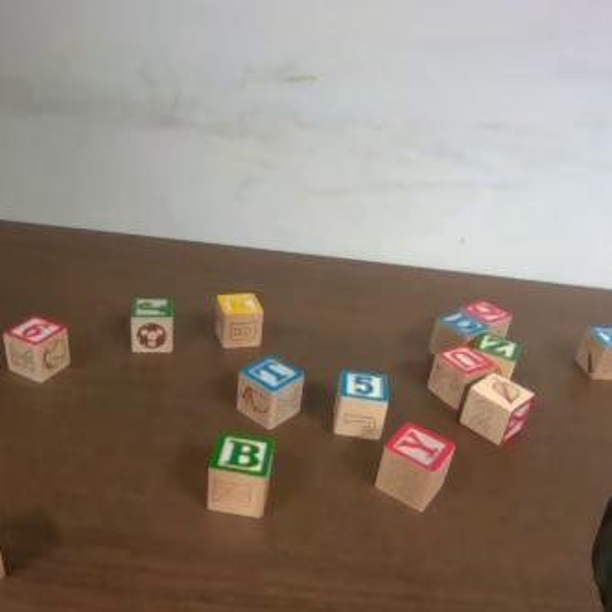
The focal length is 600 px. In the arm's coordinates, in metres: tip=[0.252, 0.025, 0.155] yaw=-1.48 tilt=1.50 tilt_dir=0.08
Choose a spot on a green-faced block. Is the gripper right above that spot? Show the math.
Green-faced block: at (246, 450)
Going straight down, the gripper lands: below the picture
Gap right in the picture ~ 0.003 m
Gap up in the picture ~ 0.179 m
Picture right, in the arm's axes = (cos(yaw), sin(yaw)) = (cos(-1.48), sin(-1.48)) = (0.091, -0.996)
Picture up, in the arm's axes = (-sin(yaw), cos(yaw)) = (0.996, 0.091)
Move = gap right * picture right + gap up * picture up = 0.003 * (0.091, -0.996) + 0.179 * (0.996, 0.091) = (0.179, 0.013) m
Goal = tip + move = (0.252, 0.025) + (0.179, 0.013) = (0.431, 0.038) m
Length of the move = sqrt(0.179**2 + 0.013**2) = 0.179 m
Lined up (within 0.02 m)? 0.179 >= 0.02, so no
